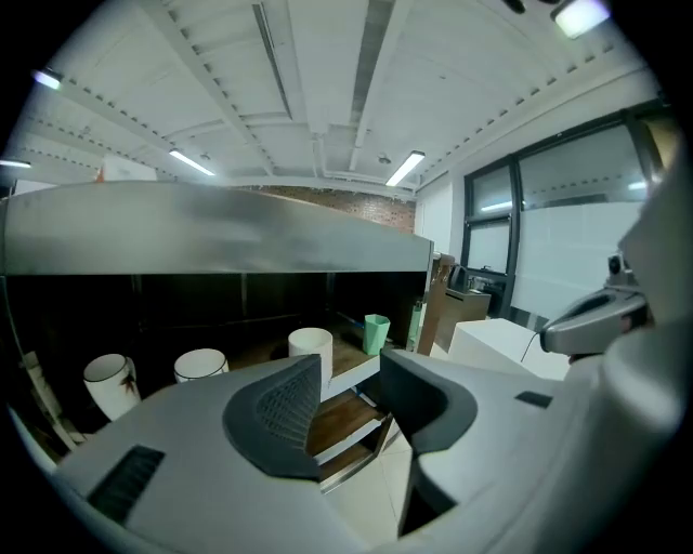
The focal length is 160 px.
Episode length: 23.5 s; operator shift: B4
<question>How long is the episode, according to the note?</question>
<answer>23.5 s</answer>
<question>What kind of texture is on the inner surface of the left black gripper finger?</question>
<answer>A ridged, grid-like texture</answer>
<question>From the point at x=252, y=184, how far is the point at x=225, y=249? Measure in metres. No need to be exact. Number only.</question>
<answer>4.0</answer>
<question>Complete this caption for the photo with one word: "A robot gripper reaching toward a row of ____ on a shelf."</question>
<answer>Cups</answer>
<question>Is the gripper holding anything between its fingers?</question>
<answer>No, it looks empty</answer>
